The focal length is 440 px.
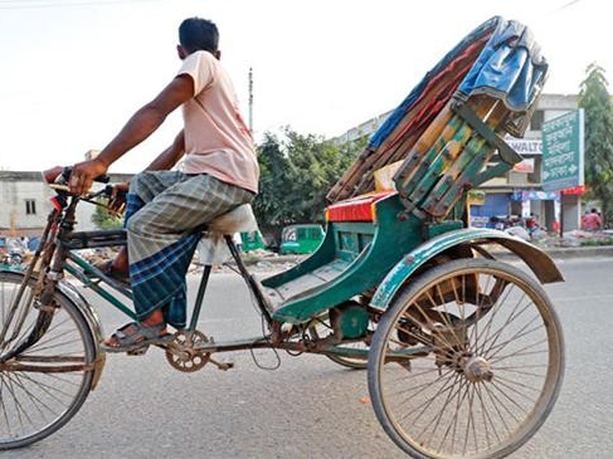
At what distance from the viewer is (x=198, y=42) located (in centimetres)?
198

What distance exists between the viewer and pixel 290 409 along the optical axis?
7.77 ft

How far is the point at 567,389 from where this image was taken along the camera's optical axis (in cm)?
268

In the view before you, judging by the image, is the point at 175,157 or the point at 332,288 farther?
the point at 175,157

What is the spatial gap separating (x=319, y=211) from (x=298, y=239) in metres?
4.16

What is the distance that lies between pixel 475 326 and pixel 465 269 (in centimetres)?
38

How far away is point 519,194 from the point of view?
75.2ft

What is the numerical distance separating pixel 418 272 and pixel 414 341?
1.26 feet

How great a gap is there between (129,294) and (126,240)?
0.26 metres

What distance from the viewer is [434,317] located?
218cm

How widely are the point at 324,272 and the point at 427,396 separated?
0.95m

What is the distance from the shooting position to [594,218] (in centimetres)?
1630

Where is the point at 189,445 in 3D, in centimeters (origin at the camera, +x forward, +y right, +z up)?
(198, -53, -98)

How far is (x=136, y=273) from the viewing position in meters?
1.86

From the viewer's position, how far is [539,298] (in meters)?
1.94

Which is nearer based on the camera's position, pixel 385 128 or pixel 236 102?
pixel 236 102

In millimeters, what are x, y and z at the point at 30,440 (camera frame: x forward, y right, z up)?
(1943, -1255, -963)

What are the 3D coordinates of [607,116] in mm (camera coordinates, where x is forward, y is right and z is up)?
(18973, 12285, 4643)

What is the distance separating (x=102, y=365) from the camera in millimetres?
1958

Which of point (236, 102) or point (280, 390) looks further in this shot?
point (280, 390)

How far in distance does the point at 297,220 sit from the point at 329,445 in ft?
48.7
